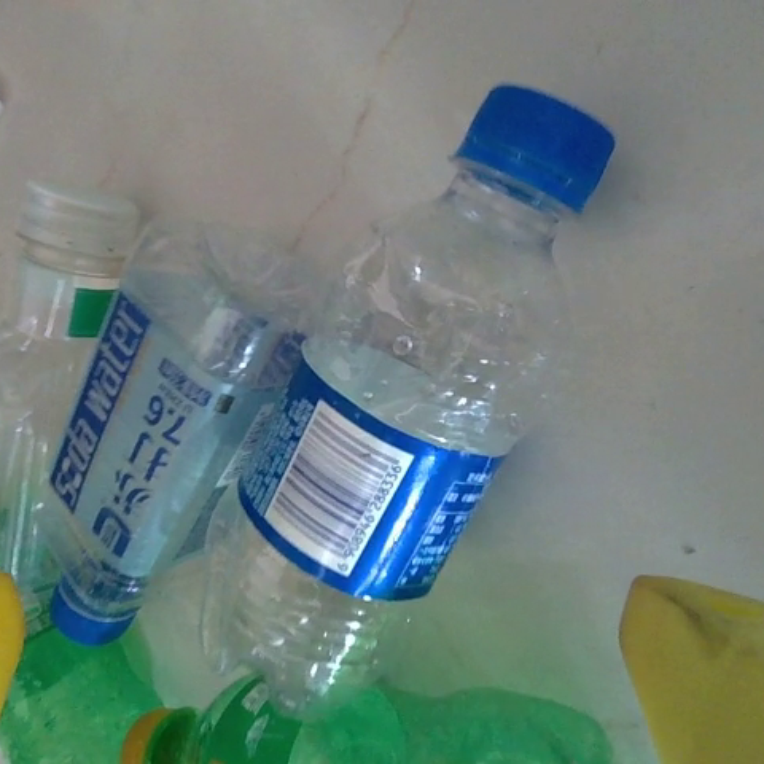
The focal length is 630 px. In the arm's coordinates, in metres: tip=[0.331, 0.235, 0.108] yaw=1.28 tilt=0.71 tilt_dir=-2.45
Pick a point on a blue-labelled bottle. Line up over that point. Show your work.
Blue-labelled bottle: at (435, 343)
Going straight down, the gripper lands at: (467, 515)
Offset right in the picture ~ -0.003 m
Offset up in the picture ~ 0.038 m
Picture right, in the arm's axes = (cos(yaw), sin(yaw)) = (cos(1.28), sin(1.28)) = (0.287, 0.958)
Picture up, in the arm's axes = (-sin(yaw), cos(yaw)) = (-0.958, 0.287)
Move = offset right * picture right + offset up * picture up = -0.003 * (0.287, 0.958) + 0.038 * (-0.958, 0.287) = (-0.037, 0.008) m
New position = tip + move = (0.331, 0.235) + (-0.037, 0.008) = (0.294, 0.243) m
Length of the move = sqrt((-0.037)**2 + 0.008**2) = 0.038 m
Lined up to begin with (within 0.02 m)? 0.038 >= 0.02, so no
